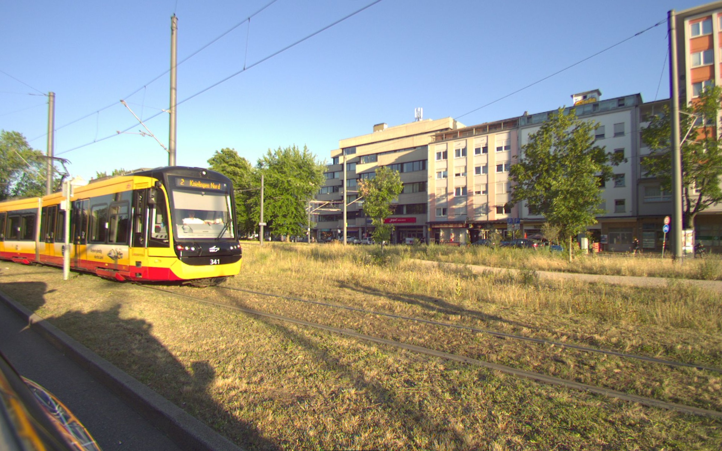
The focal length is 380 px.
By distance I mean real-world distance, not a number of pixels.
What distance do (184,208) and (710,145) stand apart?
40.0 metres

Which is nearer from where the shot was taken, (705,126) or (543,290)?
(543,290)

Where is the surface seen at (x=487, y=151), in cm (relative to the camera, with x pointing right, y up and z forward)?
(1930, 1033, 5492)

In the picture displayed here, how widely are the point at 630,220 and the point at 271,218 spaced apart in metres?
53.8

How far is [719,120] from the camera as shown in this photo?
33.9 meters

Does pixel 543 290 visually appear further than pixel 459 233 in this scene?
No

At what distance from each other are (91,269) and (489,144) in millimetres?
52425

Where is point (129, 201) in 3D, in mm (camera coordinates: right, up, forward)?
(-6533, 639, 10847)

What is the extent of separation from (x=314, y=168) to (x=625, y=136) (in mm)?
42594

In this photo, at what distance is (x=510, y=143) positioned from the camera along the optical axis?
52.7m

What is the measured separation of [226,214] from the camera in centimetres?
1152

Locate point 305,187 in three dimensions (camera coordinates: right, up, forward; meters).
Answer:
(-7.75, 5.48, 58.17)

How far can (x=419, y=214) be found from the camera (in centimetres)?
6928

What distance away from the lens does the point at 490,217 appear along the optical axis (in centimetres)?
5434

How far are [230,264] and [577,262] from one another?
1458 centimetres

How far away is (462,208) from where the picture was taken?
5742 centimetres

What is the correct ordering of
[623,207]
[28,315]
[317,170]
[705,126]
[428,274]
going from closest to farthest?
[28,315], [428,274], [705,126], [623,207], [317,170]

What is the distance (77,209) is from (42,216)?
4.85 meters

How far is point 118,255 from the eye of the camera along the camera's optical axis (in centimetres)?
1103

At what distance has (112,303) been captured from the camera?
7837 mm

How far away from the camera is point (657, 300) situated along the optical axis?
8320mm

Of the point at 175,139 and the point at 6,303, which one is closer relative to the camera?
the point at 6,303

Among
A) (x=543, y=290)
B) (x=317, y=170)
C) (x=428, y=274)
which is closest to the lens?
(x=543, y=290)
